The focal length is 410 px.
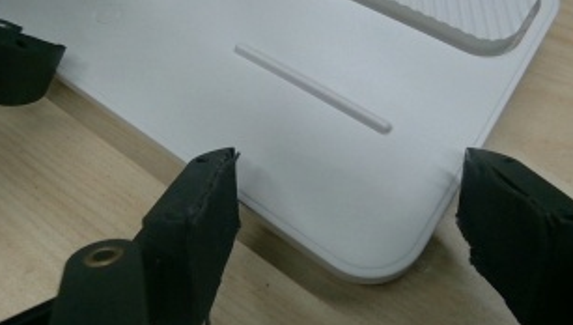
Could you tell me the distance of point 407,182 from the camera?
0.350 feet

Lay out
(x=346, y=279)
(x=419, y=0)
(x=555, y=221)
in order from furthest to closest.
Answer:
(x=419, y=0) → (x=346, y=279) → (x=555, y=221)

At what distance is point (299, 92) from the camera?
120mm

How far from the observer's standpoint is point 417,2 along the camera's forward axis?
0.126 meters

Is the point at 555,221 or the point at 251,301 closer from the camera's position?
the point at 555,221

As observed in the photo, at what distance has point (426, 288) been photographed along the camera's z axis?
0.347 ft

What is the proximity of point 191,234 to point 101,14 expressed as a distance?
111mm

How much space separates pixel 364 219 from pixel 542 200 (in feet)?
0.151

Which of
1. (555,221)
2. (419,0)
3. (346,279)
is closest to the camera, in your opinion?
(555,221)

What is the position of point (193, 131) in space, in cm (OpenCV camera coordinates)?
(-2.7, -0.9, 11.9)

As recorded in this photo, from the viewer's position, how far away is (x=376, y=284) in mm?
107

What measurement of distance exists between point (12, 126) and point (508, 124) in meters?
0.164

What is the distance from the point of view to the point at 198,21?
137 millimetres

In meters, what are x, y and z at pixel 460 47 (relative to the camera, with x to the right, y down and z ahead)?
(0.055, -0.036, 0.123)

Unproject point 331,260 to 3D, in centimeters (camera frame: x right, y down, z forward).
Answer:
(1.1, 2.4, 10.1)

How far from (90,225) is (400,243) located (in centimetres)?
8.8

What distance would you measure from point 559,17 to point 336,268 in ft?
0.432

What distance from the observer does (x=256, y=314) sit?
0.349 ft

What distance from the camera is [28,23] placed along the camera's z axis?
145mm

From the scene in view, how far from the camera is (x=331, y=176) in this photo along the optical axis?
11.0 cm

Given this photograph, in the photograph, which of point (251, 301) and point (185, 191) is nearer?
point (185, 191)

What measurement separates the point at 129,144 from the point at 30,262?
0.042 m

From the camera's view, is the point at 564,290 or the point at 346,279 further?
the point at 346,279
